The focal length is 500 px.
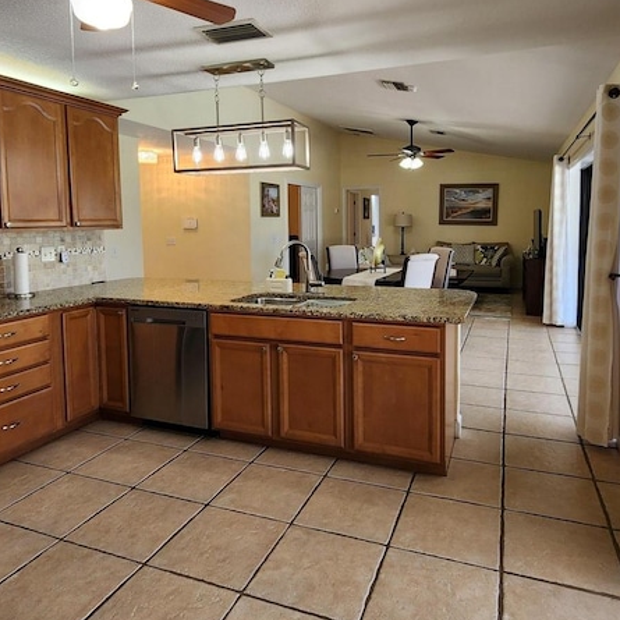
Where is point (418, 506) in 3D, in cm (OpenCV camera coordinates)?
(50, 89, 238)

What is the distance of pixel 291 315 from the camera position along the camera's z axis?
2.76 meters

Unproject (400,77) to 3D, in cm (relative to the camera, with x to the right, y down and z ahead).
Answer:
(83, -213, 435)

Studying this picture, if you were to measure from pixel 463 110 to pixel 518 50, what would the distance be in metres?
2.61

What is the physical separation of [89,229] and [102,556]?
228 centimetres

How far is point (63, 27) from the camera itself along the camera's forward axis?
2.51m

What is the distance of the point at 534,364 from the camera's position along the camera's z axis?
4471mm

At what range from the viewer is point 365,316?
8.46 ft

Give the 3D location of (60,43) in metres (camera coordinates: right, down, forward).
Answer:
(-1.41, -1.51, 2.76)

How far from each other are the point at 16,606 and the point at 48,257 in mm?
2374

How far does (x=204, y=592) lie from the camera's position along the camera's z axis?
74.7 inches

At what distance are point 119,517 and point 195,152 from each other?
2393 millimetres

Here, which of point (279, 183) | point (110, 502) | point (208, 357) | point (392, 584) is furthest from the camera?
point (279, 183)

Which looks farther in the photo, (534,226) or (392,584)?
(534,226)

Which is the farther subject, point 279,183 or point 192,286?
point 279,183

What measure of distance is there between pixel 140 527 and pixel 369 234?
817 centimetres

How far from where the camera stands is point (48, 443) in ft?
10.4

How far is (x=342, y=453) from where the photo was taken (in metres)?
2.82

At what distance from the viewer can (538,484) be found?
8.33ft

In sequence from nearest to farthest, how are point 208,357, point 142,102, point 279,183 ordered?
point 208,357 → point 142,102 → point 279,183

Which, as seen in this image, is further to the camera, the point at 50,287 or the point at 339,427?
the point at 50,287

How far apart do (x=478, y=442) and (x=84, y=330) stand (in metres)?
2.52

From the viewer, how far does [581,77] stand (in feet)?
11.3
